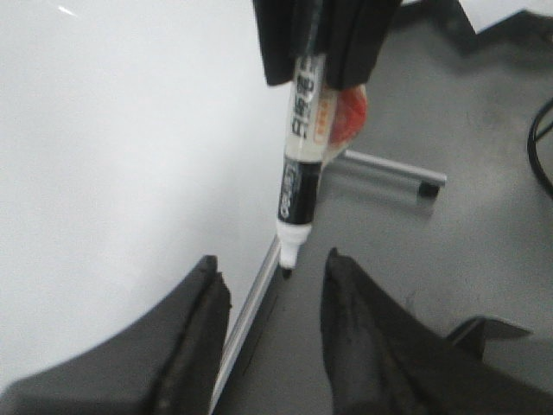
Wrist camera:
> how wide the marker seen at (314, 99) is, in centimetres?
Approximately 1.3 cm.
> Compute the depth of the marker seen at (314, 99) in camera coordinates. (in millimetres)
Approximately 126 mm.
